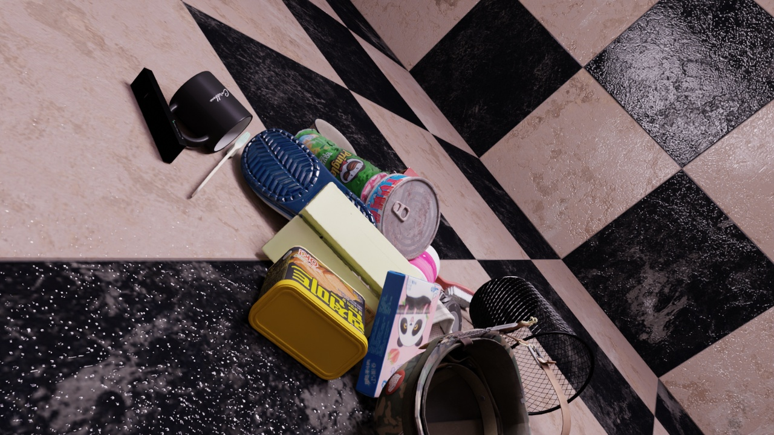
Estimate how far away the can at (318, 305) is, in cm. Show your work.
Edges: (265, 276), (366, 352)
Physical span across the view ≈ 15.0 cm
Span in the image = √((366 - 265)² + (352 - 276)²) = 126 px
Focal length ≈ 550 px
Distance = focal length × physical span / span in the image = 550 × 15.0 / 126 = 65.5 cm
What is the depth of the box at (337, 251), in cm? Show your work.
Edges: (291, 219), (377, 308)
Physical span across the view ≈ 16.3 cm
Span in the image = √((377 - 291)² + (308 - 219)²) = 124 px
Distance = focal length × physical span / span in the image = 550 × 16.3 / 124 = 72.3 cm
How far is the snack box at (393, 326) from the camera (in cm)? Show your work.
Edges: (411, 276), (377, 397)
Physical span across the view ≈ 16.0 cm
Span in the image = √((411 - 377)² + (397 - 276)²) = 126 px
Distance = focal length × physical span / span in the image = 550 × 16.0 / 126 = 69.8 cm
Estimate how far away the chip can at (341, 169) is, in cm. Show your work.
Edges: (298, 131), (370, 192)
Physical span across the view ≈ 15.9 cm
Span in the image = √((370 - 298)² + (192 - 131)²) = 94 px
Distance = focal length × physical span / span in the image = 550 × 15.9 / 94 = 93.0 cm
